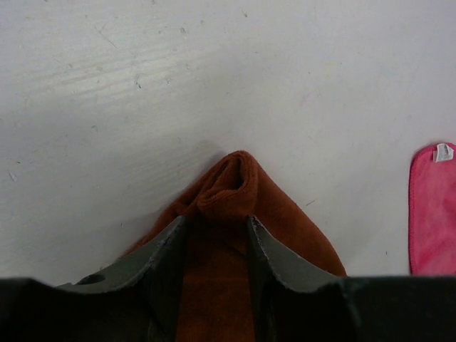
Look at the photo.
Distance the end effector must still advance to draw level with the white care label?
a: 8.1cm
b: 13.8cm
b: 13.8cm
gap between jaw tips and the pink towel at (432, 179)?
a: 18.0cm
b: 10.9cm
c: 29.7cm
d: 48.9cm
c: 29.7cm
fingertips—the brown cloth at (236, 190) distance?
2.1cm.
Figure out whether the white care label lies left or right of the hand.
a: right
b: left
a: right
